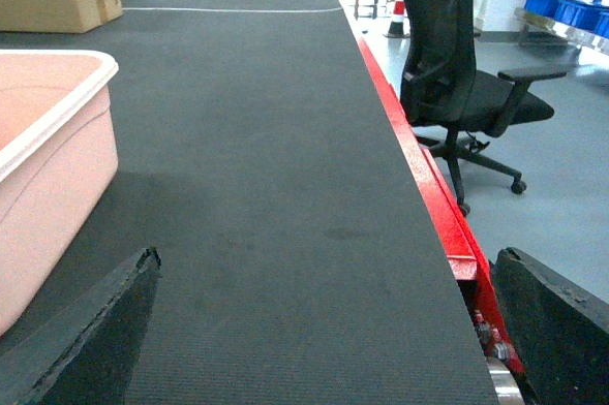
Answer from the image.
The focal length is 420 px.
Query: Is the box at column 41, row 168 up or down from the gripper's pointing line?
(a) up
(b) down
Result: b
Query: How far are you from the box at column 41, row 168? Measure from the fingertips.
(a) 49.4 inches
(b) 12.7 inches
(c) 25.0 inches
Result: b
